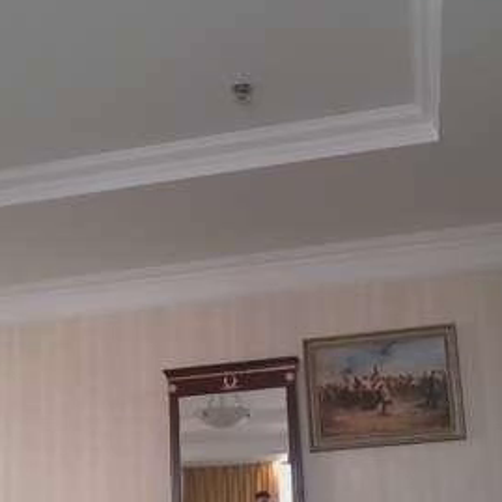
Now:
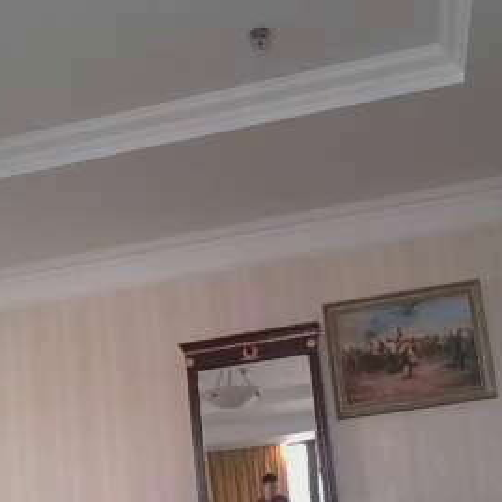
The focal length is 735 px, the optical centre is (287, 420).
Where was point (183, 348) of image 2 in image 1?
[167, 374]
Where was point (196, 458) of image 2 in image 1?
[173, 482]
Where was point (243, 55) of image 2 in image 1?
[227, 106]
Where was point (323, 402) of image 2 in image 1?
[298, 434]
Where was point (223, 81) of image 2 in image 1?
[208, 128]
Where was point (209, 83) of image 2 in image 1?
[196, 129]
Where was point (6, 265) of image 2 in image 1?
[3, 284]
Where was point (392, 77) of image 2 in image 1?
[370, 132]
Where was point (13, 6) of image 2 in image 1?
[8, 56]
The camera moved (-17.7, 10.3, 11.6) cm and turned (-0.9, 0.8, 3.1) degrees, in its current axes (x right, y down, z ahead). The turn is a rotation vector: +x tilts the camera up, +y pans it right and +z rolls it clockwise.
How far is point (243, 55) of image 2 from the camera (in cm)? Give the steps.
Match in image 1: (227, 106)
Lens distortion: small
With the camera's turn undone = (227, 106) rotated by (0.9, -0.8, -3.1) degrees = (199, 96)
Disparity in x = 199 - 243 = -44 px
Pixels from centre = 199 - 287 = -88 px
Depth = (focal length * move right - pixels from centre * move ahead) / disparity = (735 * (-17.7) - (-88) * 11.6) / (-44) = (-13009.5 - (-1020.8)) / (-44) = -11988.7 / (-44) = 272.5 cm
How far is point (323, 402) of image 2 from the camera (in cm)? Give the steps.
Match in image 1: (298, 434)
Lens distortion: small
With the camera's turn undone = (298, 434) rotated by (0.9, -0.8, -3.1) degrees = (288, 422)
Disparity in x = 288 - 323 = -35 px
Pixels from centre = 288 - 287 = 1 px
Depth = (focal length * move right - pixels from centre * move ahead) / disparity = (735 * (-17.7) - 1 * 11.6) / (-35) = (-13009.5 - 11.6) / (-35) = -13021.1 / (-35) = 372.0 cm
